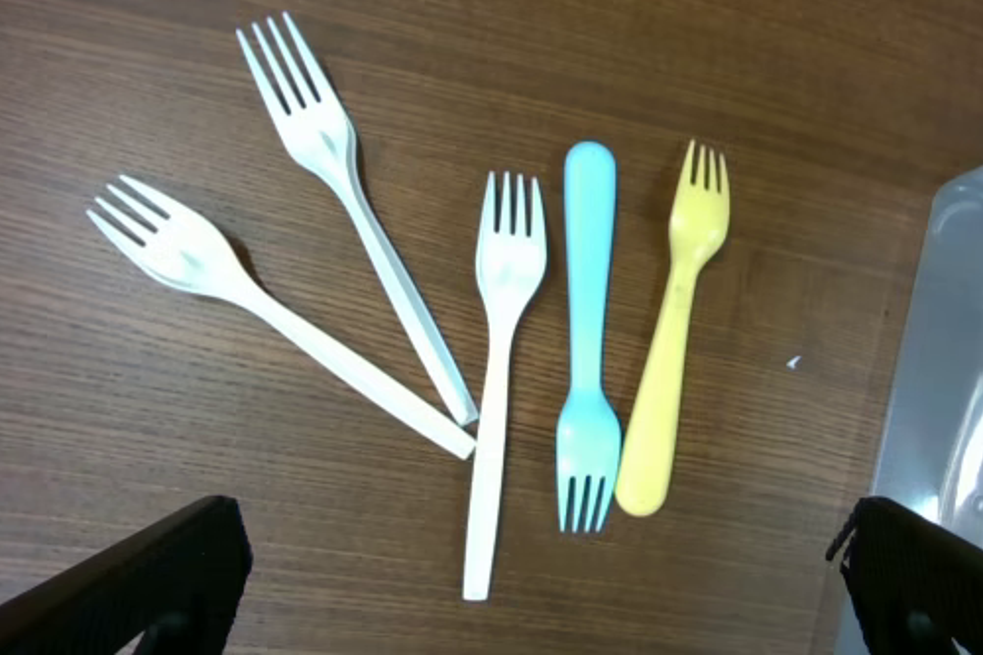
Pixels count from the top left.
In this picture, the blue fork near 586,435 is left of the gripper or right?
Hmm, right.
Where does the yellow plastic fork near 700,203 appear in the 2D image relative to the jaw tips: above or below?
In the 2D image, the yellow plastic fork near 700,203 is above the jaw tips.
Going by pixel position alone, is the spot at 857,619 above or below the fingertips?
The spot at 857,619 appears below the fingertips in the image.
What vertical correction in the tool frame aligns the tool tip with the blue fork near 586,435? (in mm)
It's 83 mm down.
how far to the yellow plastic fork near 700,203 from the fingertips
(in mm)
The gap is 199 mm.
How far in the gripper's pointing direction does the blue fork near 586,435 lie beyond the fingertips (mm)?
The blue fork near 586,435 is 129 mm ahead.
